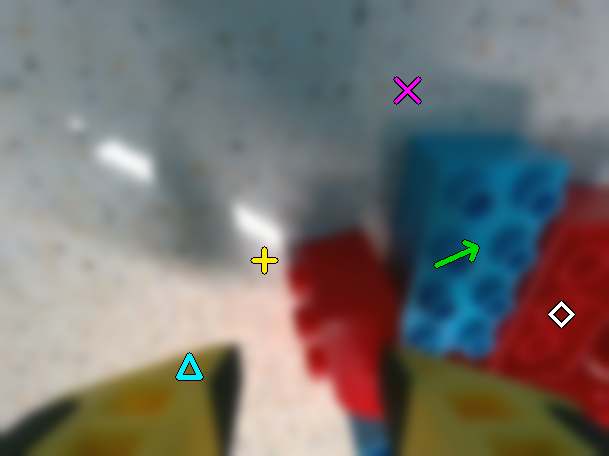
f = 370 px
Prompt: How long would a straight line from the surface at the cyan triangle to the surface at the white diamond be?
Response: about 105 mm

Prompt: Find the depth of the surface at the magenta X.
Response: about 88 mm

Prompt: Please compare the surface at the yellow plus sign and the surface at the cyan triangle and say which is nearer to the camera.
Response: the surface at the cyan triangle

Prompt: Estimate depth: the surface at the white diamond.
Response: about 109 mm

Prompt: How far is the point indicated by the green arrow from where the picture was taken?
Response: about 92 mm

